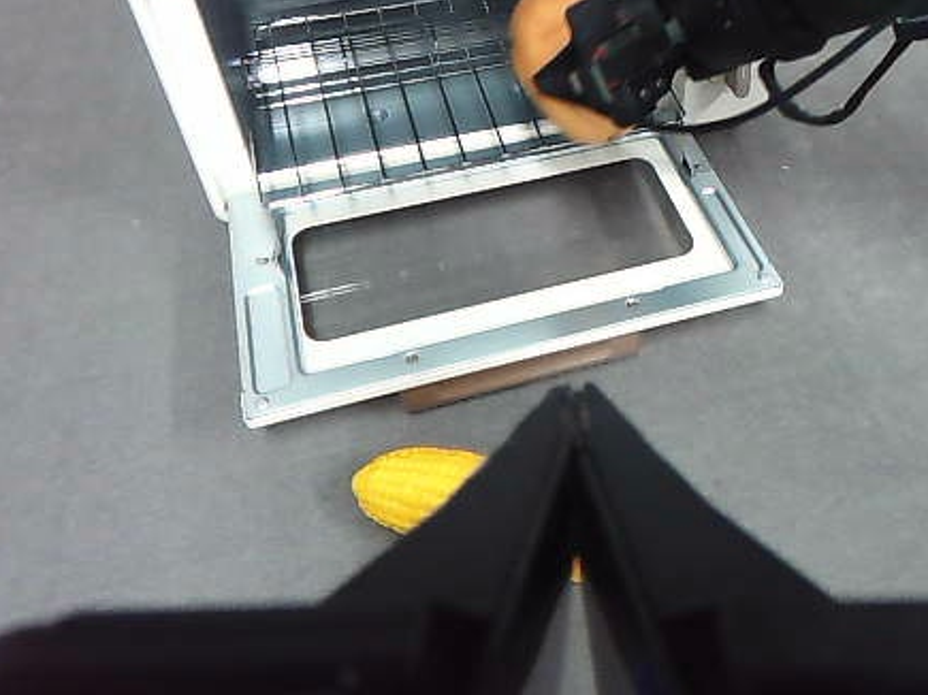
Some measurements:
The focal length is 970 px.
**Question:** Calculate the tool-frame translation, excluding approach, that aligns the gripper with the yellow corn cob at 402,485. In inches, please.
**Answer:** 3.2 in left; 8.2 in down.

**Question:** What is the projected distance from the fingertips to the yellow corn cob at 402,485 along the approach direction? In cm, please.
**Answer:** About 28.4 cm.

